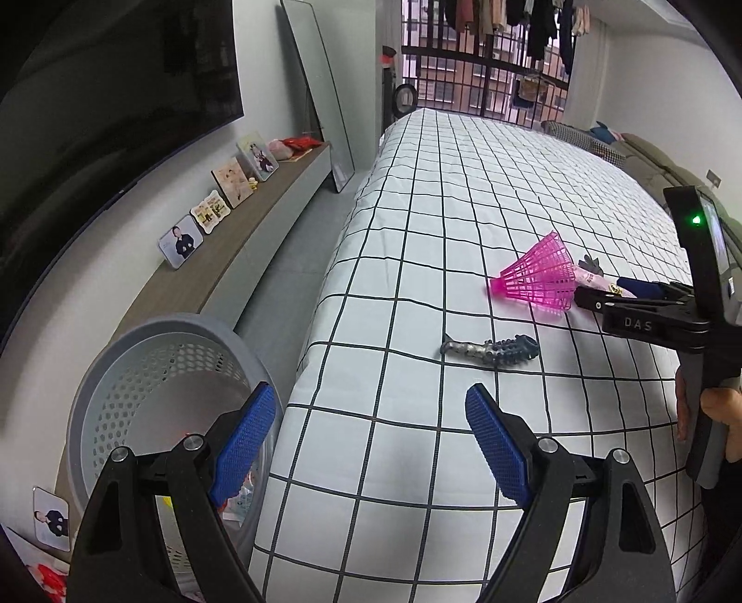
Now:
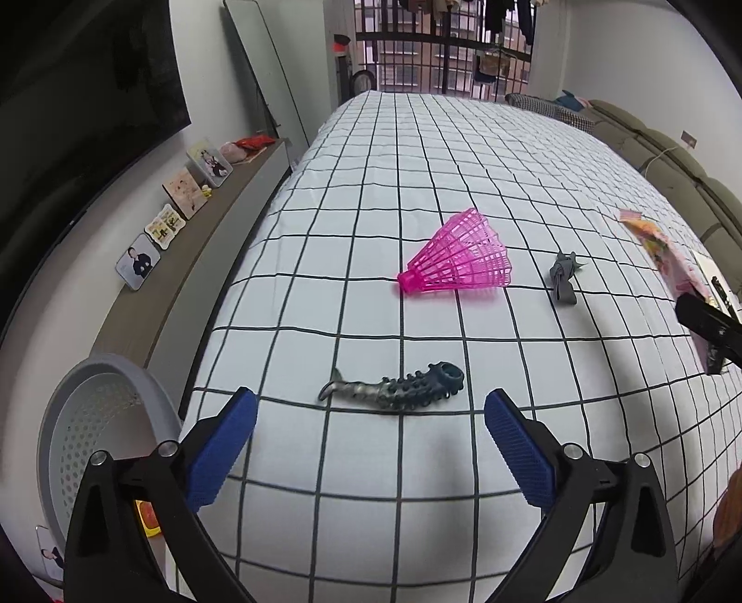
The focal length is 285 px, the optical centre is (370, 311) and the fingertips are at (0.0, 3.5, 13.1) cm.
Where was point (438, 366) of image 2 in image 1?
[522, 336]
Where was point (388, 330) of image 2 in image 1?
[481, 310]
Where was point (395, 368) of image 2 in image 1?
[489, 337]
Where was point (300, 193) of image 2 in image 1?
[388, 195]
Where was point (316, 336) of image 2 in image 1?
[428, 309]
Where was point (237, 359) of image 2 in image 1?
[360, 320]
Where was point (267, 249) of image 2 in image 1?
[371, 236]
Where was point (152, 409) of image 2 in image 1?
[247, 363]
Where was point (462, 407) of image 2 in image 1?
[536, 370]
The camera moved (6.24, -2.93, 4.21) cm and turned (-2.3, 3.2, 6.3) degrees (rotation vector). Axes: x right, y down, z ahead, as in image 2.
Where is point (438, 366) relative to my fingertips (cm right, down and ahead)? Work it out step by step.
Match in image 1: (522, 336)
Lens distortion: too large to triangulate
Estimated depth ≈ 14.2 cm
Right of the camera = (x − centre x) × depth ÷ focal length = (438 − 370) × 14.2 ÷ 285 = 3.4 cm
Down from the camera = (y − centre y) × depth ÷ focal length = (366 − 311) × 14.2 ÷ 285 = 2.7 cm
From the fingertips = (right, down, depth) − fingertips = (3.4, 2.7, 14.2) − (0.0, 3.5, 13.1) = (3.4, -0.8, 1.1) cm
Between the fingers? maybe
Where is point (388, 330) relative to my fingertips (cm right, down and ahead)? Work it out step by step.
Match in image 1: (481, 310)
Lens distortion: too large to triangulate
Estimated depth ≈ 17.0 cm
Right of the camera = (x − centre x) × depth ÷ focal length = (388 − 370) × 17.0 ÷ 285 = 1.1 cm
Down from the camera = (y − centre y) × depth ÷ focal length = (330 − 311) × 17.0 ÷ 285 = 1.1 cm
From the fingertips = (right, down, depth) − fingertips = (1.1, 1.1, 17.0) − (0.0, 3.5, 13.1) = (1.1, -2.4, 3.9) cm
Between the fingers? no
